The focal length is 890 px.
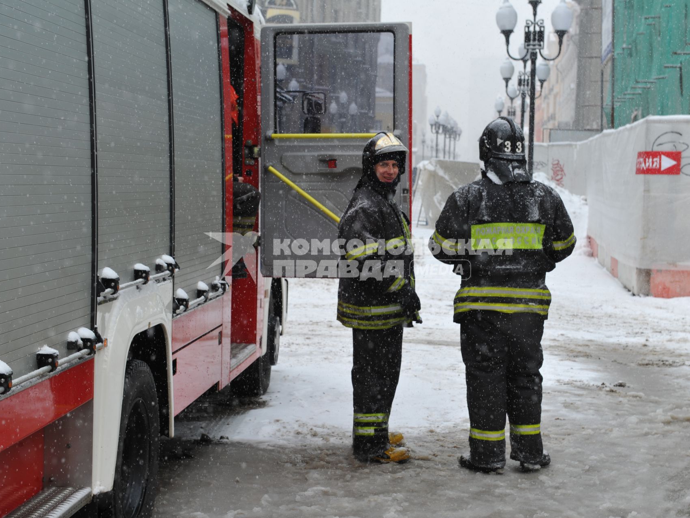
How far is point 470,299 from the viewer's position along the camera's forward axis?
501 centimetres

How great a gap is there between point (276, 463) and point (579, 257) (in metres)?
14.3

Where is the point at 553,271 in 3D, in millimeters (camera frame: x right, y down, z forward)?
(3851, 239, 16450)

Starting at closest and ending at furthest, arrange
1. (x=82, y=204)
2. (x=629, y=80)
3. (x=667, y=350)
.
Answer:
1. (x=82, y=204)
2. (x=667, y=350)
3. (x=629, y=80)

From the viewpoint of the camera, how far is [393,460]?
5.18 m

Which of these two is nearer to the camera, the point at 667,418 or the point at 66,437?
the point at 66,437

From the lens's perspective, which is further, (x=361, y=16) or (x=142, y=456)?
(x=361, y=16)

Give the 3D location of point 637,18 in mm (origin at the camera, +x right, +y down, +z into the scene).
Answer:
(9788, -8029, 29747)

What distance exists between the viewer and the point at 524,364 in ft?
16.5

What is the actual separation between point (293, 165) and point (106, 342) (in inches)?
119

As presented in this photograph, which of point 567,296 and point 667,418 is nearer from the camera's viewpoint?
point 667,418

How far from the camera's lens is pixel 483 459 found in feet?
16.4

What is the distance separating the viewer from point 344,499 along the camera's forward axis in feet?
14.9

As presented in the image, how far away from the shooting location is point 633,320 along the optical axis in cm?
1115

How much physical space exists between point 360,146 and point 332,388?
7.06 ft

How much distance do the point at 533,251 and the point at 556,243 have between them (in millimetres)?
197

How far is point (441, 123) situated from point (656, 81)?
1189cm

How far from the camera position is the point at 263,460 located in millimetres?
5257

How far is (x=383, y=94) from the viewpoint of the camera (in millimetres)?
6216

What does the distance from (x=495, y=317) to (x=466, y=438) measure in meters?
1.16

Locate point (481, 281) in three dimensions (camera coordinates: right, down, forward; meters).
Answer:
(0.77, 0.13, 5.00)

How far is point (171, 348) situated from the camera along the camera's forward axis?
4.29 m

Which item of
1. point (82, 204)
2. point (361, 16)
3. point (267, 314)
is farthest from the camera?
point (361, 16)
